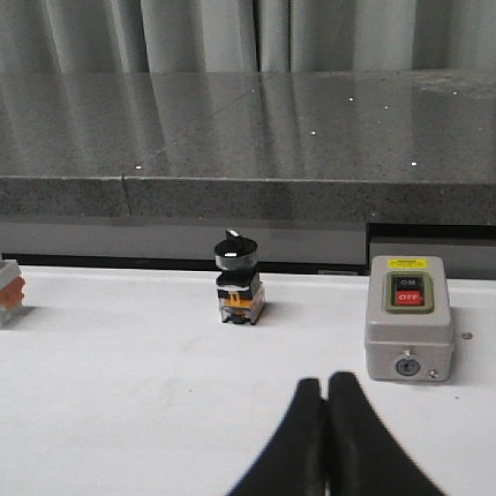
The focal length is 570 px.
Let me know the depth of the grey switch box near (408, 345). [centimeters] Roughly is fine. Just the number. 38
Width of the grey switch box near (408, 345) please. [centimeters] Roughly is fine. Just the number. 6
